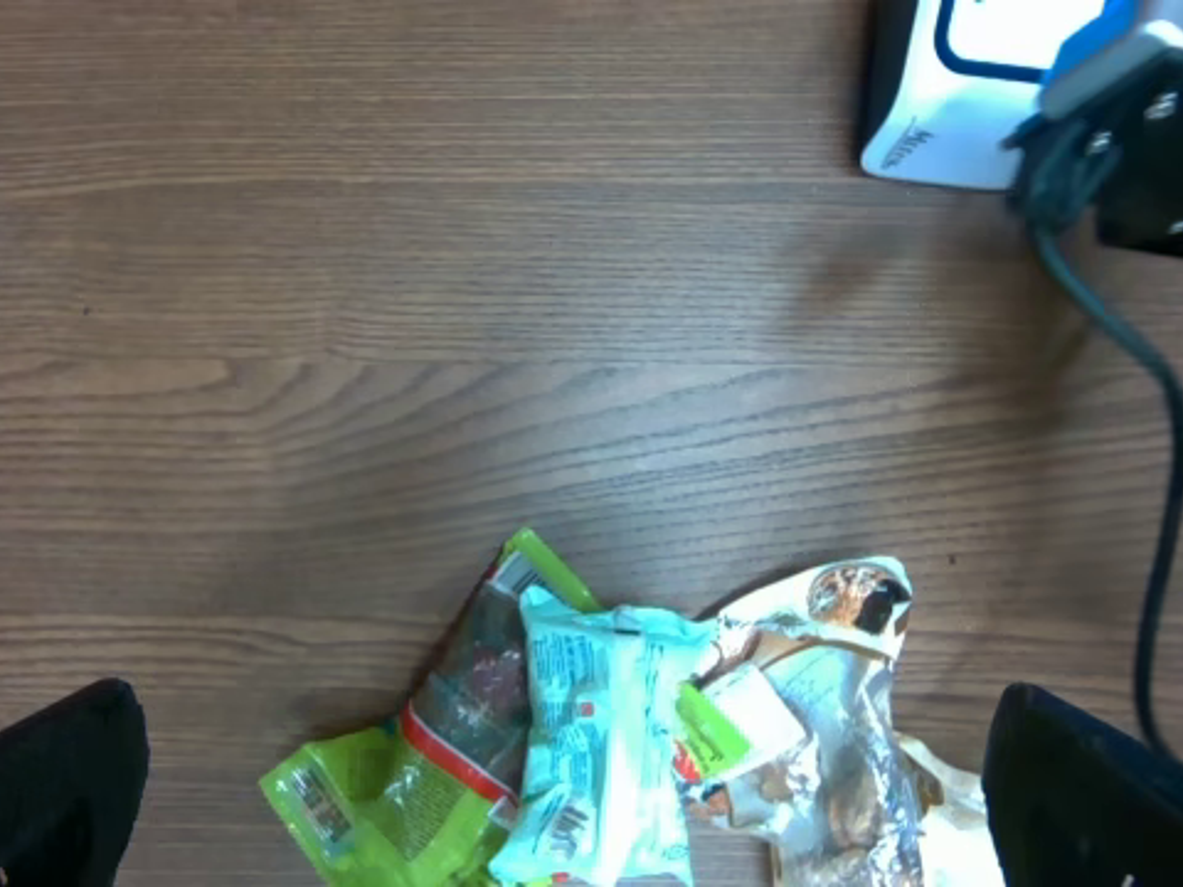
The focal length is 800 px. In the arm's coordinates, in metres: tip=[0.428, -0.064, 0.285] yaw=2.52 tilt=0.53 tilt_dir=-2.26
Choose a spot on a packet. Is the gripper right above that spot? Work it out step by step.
Packet: at (597, 834)
Where the gripper would land: (527, 559)
Error right in the picture ≈ 0.029 m
Error up in the picture ≈ -0.104 m
Picture right, in the arm's axes = (cos(yaw), sin(yaw)) = (cos(2.52), sin(2.52)) = (-0.813, 0.582)
Picture up, in the arm's axes = (-sin(yaw), cos(yaw)) = (-0.582, -0.813)
Move = error right · picture right + error up · picture up = 0.029 · (-0.813, 0.582) + (-0.104) · (-0.582, -0.813) = (0.037, 0.101) m
Goal = tip + move = (0.428, -0.064) + (0.037, 0.101) = (0.465, 0.037) m
Length of the move = √(0.037² + 0.101²) = 0.108 m
Lined up (within 0.02 m)? 0.108 ≥ 0.02, so no
